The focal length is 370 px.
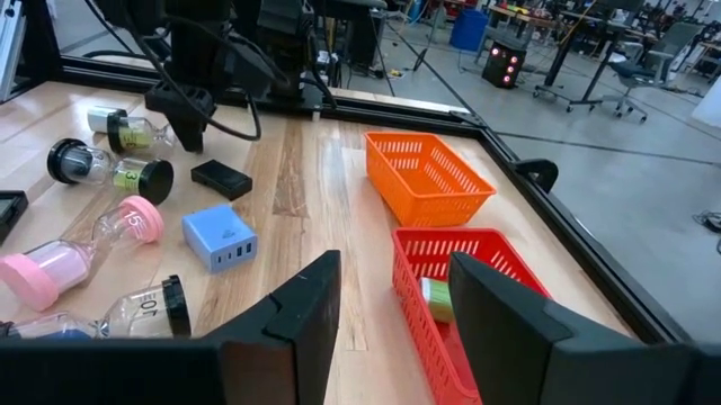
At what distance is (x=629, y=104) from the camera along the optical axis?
470.8cm

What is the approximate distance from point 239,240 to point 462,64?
5448 millimetres

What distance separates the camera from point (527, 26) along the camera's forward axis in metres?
4.726

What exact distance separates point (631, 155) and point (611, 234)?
6.084 ft

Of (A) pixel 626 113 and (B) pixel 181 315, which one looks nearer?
(B) pixel 181 315

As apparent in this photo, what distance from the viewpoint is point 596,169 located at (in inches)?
126.33

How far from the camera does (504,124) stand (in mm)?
3561

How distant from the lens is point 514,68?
448.7 cm

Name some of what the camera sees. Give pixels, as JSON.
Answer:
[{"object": "red mesh basket", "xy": [415, 304]}]

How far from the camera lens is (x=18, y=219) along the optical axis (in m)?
0.322

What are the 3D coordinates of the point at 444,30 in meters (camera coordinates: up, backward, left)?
(2.665, -5.623, -1.289)

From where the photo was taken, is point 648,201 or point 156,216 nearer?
point 156,216

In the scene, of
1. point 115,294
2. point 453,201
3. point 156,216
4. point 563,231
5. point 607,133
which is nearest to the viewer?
point 115,294

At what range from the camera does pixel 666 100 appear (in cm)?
508.8

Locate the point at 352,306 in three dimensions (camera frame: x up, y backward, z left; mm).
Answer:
(-90, -317, 8)

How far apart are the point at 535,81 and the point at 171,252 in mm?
5764

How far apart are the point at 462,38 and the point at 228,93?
5490mm

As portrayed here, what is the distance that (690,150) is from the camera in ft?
13.438
